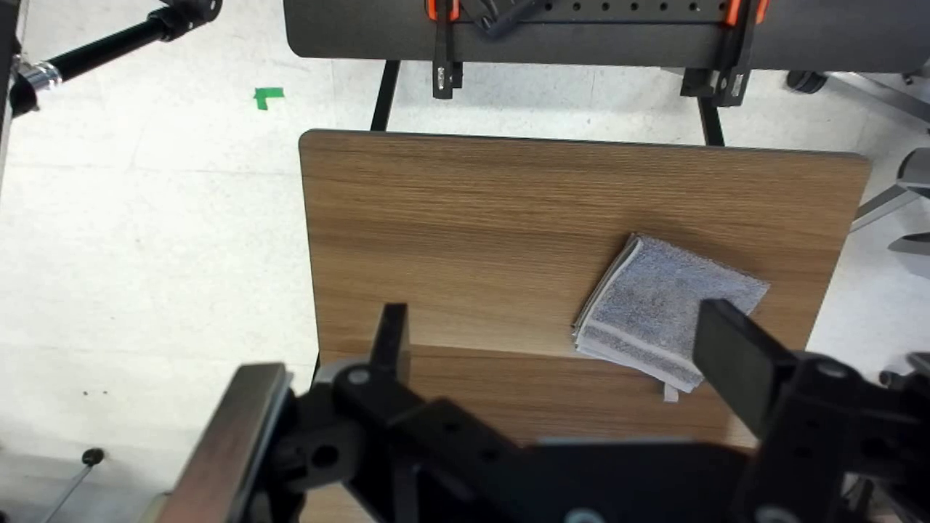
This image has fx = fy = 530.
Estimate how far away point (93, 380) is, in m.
1.852
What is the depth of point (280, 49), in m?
1.289
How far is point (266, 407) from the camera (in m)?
0.102
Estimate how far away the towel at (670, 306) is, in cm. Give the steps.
Actual size ~ 17.0 cm
Edges: (635, 369), (699, 256)
Apparent size = sqrt((699 - 635)**2 + (369 - 256)**2) = 130 px
Distance from the camera = focal length * actual size / apparent size = 530 * 17.0 / 130 = 69.3 cm
